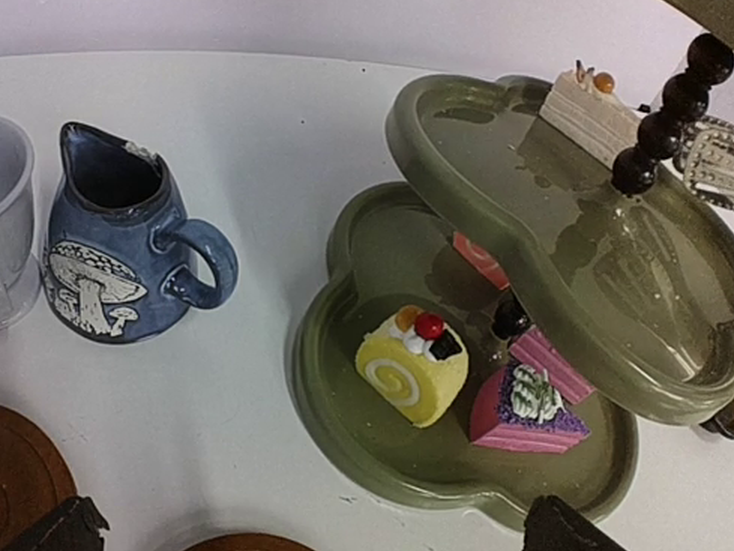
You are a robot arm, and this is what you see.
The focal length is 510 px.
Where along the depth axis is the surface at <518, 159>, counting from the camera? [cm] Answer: The camera is 25.4 cm from the surface at <518, 159>.
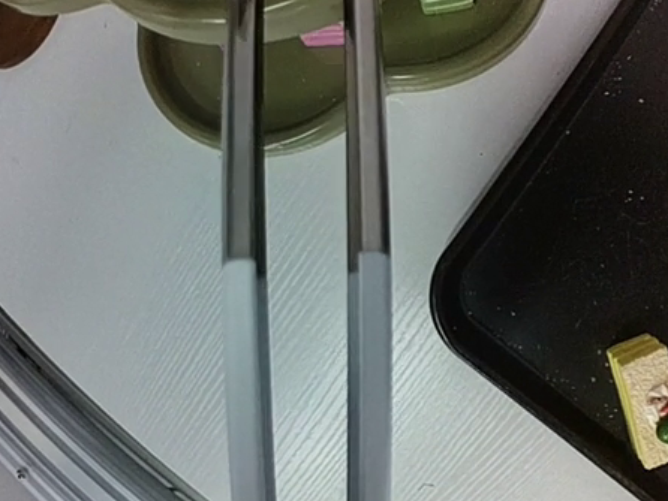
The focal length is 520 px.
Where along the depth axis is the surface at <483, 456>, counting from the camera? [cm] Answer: The camera is 27.6 cm from the surface at <483, 456>.
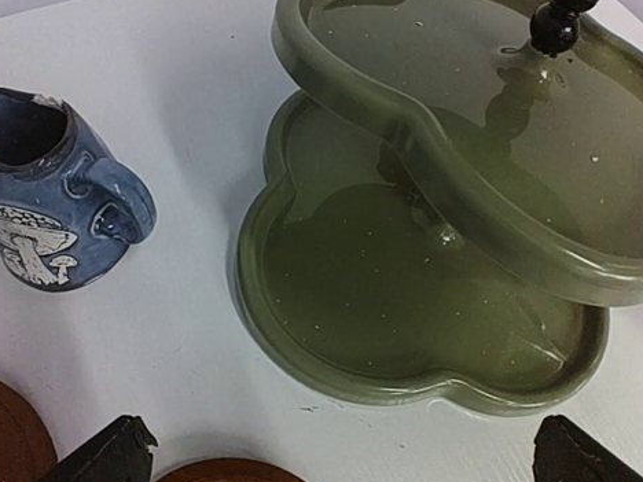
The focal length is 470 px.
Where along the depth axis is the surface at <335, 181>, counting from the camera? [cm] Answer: The camera is 31.2 cm from the surface at <335, 181>.
